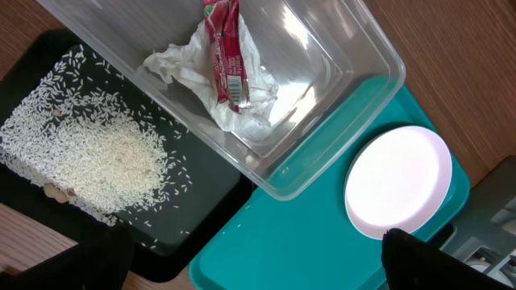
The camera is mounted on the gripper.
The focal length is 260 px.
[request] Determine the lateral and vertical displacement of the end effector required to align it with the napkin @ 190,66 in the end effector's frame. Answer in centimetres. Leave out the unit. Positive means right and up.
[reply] (-7, 3)
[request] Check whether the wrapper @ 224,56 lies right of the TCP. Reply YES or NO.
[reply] NO
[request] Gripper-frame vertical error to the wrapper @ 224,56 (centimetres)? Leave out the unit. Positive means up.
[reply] 4
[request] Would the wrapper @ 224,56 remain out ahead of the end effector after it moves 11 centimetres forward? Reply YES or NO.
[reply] YES
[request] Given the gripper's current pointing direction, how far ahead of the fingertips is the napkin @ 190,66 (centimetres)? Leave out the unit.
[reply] 20
